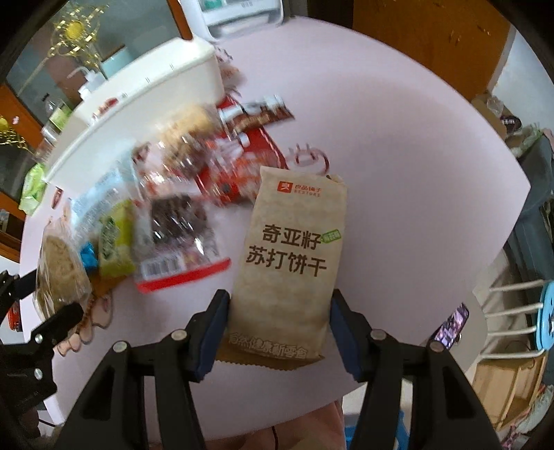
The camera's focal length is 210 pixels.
Query: Say which is nearer to the lens: point [336, 160] or point [392, 266].
Result: point [392, 266]
Query: Say which is nearer to the lens: point [133, 287] or point [310, 300].
Result: point [310, 300]
Query: Say which is nearer to the lens: point [428, 169] or point [163, 129].
Result: point [428, 169]
Query: Measure the straight-line distance from point [311, 113] to point [133, 287]. Use metres.
Result: 0.280
Query: Work out how far point [311, 113] is from the camera's viewpoint. Use metres.
Result: 0.223
